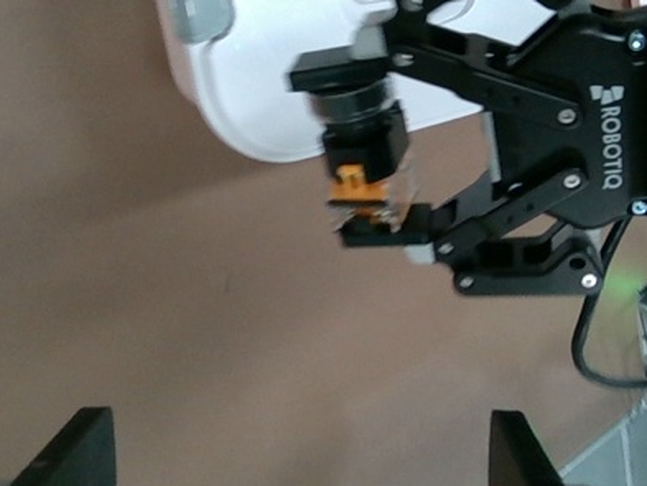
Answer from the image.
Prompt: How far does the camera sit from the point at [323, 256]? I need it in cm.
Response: 63.8 cm

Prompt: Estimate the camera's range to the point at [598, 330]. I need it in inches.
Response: 35.9 in

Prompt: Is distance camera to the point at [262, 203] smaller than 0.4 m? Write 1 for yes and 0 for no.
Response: 0

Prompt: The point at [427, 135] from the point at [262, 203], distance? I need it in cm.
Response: 19.5 cm

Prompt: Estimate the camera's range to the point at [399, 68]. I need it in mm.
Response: 204 mm

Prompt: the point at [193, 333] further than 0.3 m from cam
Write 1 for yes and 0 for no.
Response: 1

